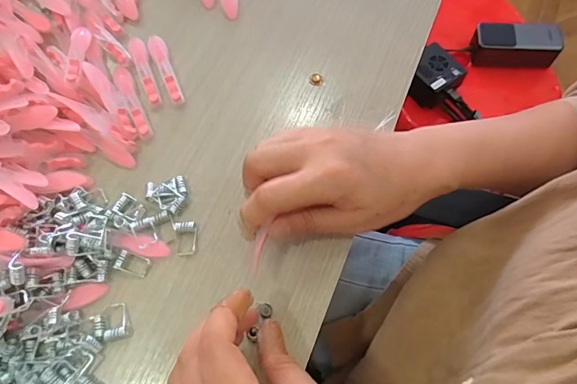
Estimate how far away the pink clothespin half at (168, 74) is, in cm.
34.0
